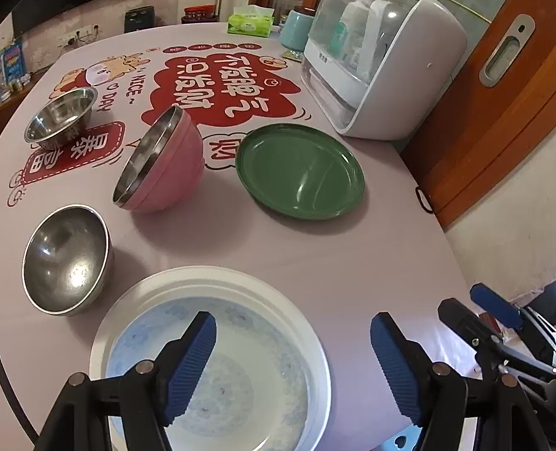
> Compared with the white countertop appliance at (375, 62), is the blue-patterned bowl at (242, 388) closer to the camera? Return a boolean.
true
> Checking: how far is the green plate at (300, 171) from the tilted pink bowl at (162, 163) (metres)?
around 0.193 metres
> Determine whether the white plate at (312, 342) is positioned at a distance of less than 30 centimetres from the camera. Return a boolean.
true
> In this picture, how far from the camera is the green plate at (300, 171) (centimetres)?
around 34.3 centimetres
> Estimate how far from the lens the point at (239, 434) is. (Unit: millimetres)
around 172 millimetres
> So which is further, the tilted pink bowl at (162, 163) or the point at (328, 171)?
the point at (328, 171)
